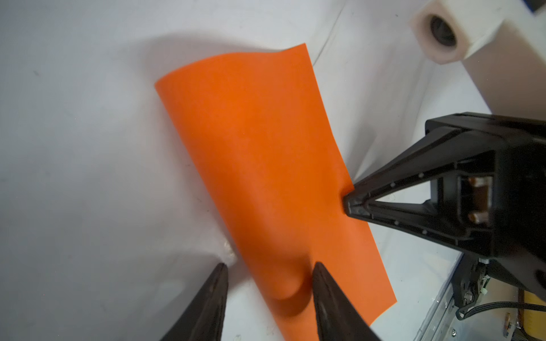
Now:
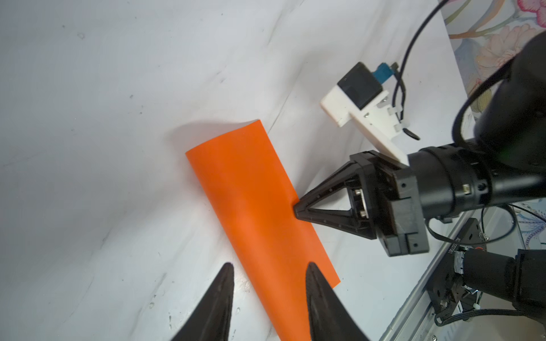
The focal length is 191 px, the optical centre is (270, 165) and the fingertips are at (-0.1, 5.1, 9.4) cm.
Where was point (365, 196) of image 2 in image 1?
[495, 190]
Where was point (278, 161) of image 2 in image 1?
[326, 120]
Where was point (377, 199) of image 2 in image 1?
[520, 196]
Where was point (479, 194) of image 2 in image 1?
out of view
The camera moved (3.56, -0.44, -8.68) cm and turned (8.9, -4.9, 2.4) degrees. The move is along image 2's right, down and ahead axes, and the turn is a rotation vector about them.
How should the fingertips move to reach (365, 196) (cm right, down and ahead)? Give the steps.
Same point in image 1: (495, 190)
Lens distortion: small
With the camera's turn undone = (495, 190) rotated by (-8.9, 4.9, -2.4) degrees = (549, 215)
Disparity in x = 549 - 365 = 184 px
Pixels from centre = 549 - 270 = 279 px
Depth = (focal length · move right - pixels from centre · move ahead) / disparity = (191 · 3.56 - 279 · (-8.68)) / 184 = (679.96 - (-2421.72)) / 184 = 3101.68 / 184 = 16.9 cm
Right of the camera ≈ 8.4 cm
Down from the camera ≈ 2.5 cm
Offset = (right, down, depth) - fingertips = (8.4, 2.5, 16.9) - (-0.1, 5.1, 9.4) = (8.5, -2.6, 7.5) cm
Between the fingers? no
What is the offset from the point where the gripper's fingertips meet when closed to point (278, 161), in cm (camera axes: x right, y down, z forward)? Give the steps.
Same point in image 1: (326, 120)
Lens distortion: small
With the camera's turn undone = (326, 120) rotated by (-8.9, 4.9, -2.4) degrees = (341, 147)
Disparity in x = 341 - 278 = 63 px
Pixels from centre = 341 - 270 = 71 px
Depth = (focal length · move right - pixels from centre · move ahead) / disparity = (191 · 3.56 - 71 · (-8.68)) / 63 = (679.96 - (-616.28)) / 63 = 1296.24 / 63 = 20.6 cm
Right of the camera = (x - centre x) · depth / focal length = (278 - 270) · 20.6 / 191 = 0.9 cm
Down from the camera = (y - centre y) · depth / focal length = (161 - 165) · 20.6 / 191 = -0.4 cm
Offset = (right, down, depth) - fingertips = (0.9, -0.4, 20.6) - (-0.1, 5.1, 9.4) = (1.0, -5.5, 11.2) cm
Between the fingers? no
